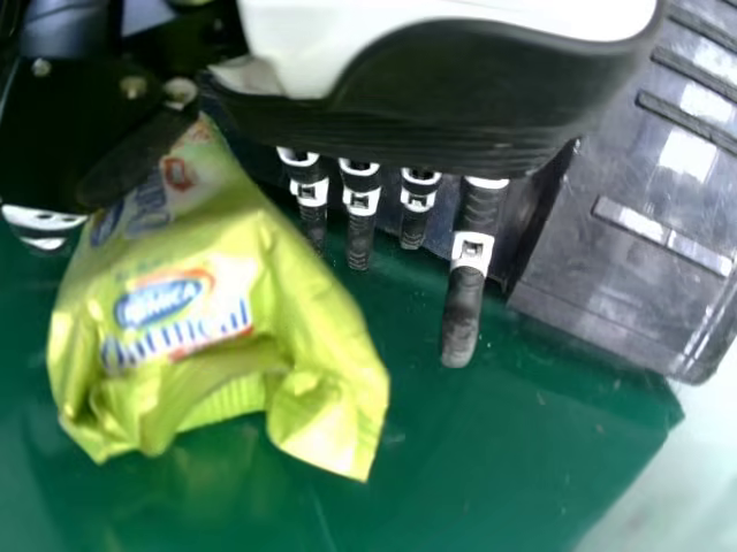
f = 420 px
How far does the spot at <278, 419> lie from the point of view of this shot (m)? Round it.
around 0.07 m
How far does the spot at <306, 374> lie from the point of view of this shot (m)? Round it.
around 0.07 m
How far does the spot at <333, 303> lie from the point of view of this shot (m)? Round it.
around 0.07 m
